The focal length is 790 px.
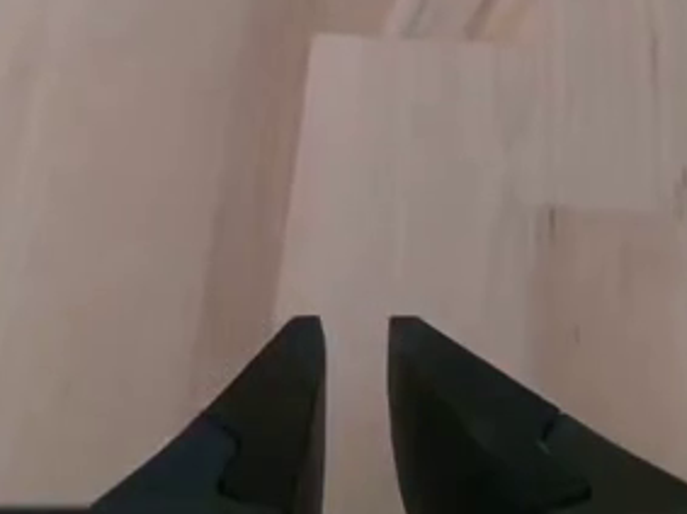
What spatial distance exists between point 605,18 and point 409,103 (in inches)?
1.75

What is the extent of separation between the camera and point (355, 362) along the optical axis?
0.142 m

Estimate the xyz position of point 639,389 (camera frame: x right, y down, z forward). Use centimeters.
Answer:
(5.1, 2.3, 14.1)

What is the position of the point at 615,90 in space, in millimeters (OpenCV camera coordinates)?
(53, -33, 157)

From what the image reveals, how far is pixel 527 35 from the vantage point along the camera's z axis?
16.1cm

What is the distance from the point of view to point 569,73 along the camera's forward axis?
0.158 metres

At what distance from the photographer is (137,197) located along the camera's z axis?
153mm

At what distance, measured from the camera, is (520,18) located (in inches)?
6.39

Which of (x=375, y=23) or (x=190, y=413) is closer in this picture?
(x=190, y=413)

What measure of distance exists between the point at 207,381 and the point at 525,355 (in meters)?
0.057

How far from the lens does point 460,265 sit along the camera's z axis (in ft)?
0.484

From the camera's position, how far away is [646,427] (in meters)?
0.139

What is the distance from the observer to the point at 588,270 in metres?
0.147

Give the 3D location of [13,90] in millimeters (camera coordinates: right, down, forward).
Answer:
(-70, -35, 160)

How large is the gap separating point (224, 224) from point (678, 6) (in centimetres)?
10.2

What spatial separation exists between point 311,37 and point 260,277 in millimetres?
52

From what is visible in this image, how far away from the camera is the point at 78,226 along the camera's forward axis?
0.151 metres

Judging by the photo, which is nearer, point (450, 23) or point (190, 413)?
point (190, 413)

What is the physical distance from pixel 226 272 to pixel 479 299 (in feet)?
0.154

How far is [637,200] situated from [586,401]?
0.039m
